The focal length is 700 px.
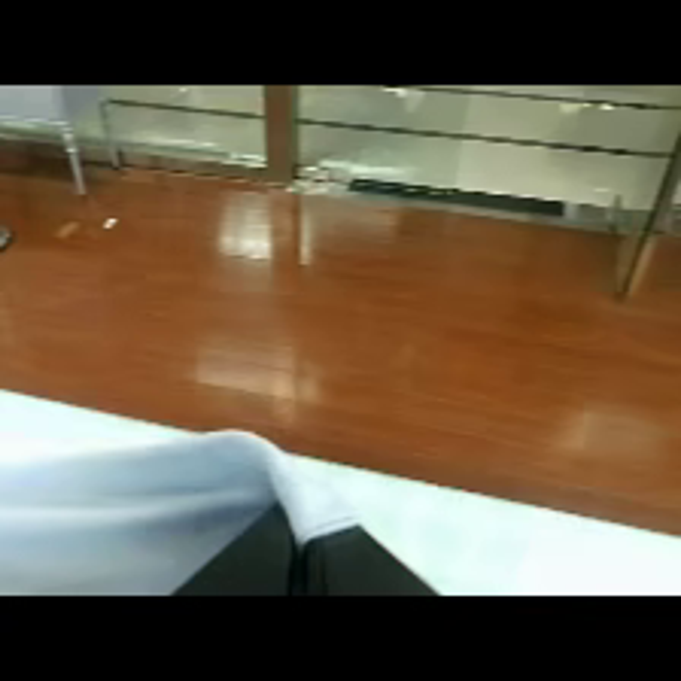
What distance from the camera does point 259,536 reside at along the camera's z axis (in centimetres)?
16.0
